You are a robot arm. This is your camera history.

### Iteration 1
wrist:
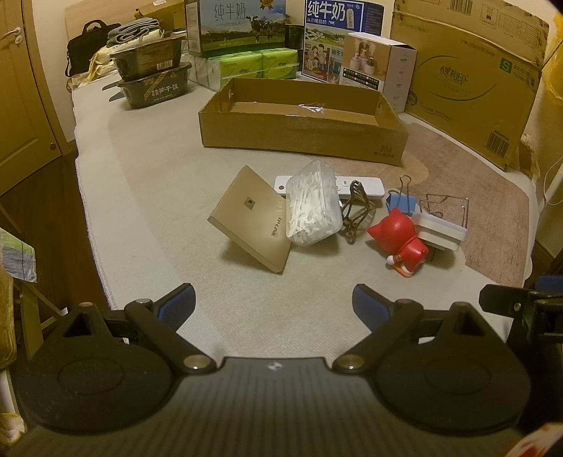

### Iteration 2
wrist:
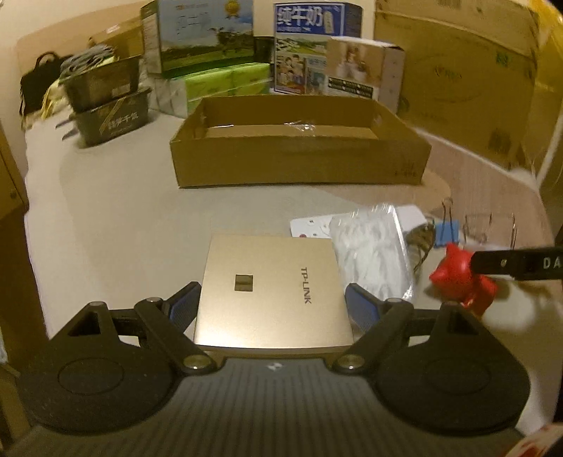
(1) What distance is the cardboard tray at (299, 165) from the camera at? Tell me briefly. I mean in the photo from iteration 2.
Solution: Roughly 12.2in from the viewpoint.

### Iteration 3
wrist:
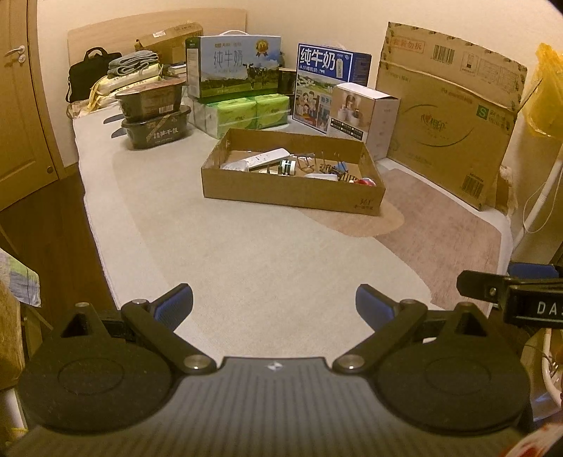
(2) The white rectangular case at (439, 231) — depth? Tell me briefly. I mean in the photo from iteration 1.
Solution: Approximately 9.6in.
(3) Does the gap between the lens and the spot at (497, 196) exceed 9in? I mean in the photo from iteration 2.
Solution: yes
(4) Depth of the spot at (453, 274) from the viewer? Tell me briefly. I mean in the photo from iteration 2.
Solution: About 7.2in.
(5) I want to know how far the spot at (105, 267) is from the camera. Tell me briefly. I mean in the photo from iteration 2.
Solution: 8.8in.
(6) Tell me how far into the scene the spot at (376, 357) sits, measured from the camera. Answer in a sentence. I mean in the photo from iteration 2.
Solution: It's roughly 2.4in from the lens.
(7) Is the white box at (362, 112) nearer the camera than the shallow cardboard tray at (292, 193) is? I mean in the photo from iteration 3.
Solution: no
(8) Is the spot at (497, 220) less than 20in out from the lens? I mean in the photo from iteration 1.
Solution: yes
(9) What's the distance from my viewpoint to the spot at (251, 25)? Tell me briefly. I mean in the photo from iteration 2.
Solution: Depth: 22.0in.
